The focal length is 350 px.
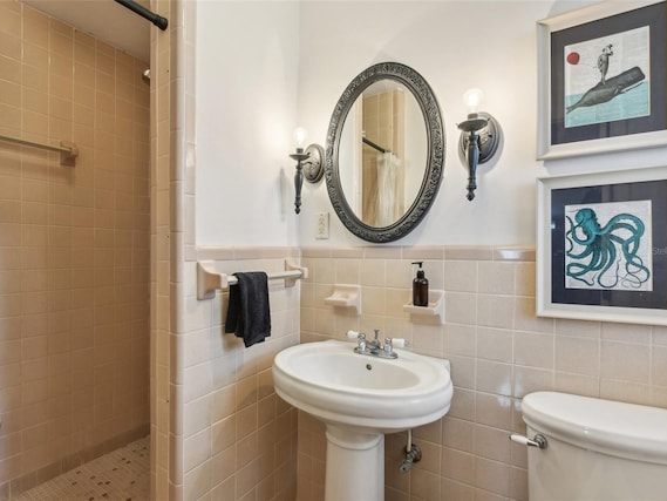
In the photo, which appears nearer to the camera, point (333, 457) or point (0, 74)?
point (333, 457)

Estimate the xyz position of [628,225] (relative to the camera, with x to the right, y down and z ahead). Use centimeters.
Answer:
(83, -7, 101)

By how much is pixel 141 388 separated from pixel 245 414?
3.98 feet

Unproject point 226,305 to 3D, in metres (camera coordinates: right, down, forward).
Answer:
(-0.38, 0.20, 1.22)

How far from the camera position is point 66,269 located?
1.76m

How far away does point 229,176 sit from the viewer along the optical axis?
1.23 meters

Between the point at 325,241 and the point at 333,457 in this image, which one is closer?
the point at 333,457

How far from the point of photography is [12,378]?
1.57 meters

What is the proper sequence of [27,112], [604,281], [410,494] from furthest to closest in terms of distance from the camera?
[27,112], [410,494], [604,281]

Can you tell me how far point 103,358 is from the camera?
76.0 inches

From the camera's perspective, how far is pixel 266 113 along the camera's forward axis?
141 centimetres

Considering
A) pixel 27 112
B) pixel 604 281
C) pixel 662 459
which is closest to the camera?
pixel 662 459

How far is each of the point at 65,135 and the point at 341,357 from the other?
1807 mm

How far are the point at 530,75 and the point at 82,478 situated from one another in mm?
2674

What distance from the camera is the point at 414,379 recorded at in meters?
1.13

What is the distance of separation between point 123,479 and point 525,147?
2370 mm

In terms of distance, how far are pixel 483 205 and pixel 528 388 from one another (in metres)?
0.61

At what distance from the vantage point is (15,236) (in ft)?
5.17

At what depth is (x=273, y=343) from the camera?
145 centimetres

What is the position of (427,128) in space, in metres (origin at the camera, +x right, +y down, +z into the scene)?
(0.35, -0.45, 1.30)

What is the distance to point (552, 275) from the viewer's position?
1099mm

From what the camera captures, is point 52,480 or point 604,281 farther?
point 52,480

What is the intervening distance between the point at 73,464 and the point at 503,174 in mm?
2479
